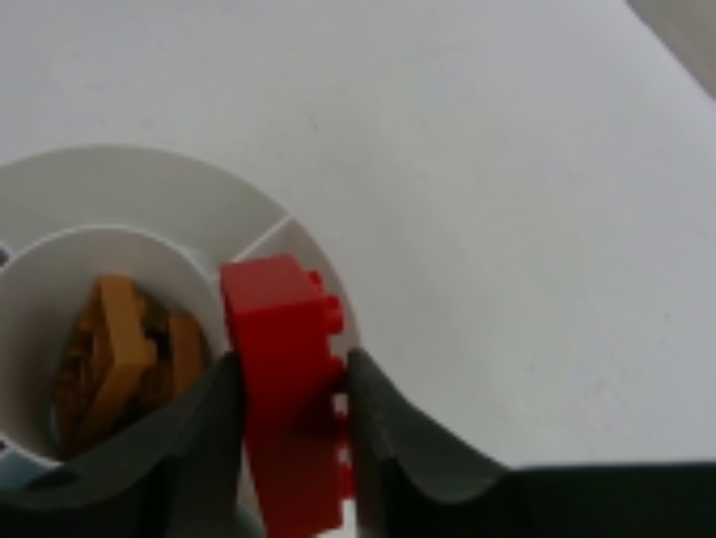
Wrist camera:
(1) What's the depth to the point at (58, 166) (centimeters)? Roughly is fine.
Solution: 19 centimeters
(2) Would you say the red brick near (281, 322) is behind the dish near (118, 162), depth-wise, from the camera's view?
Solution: no
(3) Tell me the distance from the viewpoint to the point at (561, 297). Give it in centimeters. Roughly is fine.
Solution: 33 centimeters
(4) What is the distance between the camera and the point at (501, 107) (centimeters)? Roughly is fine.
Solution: 38 centimeters
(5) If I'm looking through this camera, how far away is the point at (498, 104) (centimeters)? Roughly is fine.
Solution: 38 centimeters
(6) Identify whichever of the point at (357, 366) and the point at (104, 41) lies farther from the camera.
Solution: the point at (104, 41)
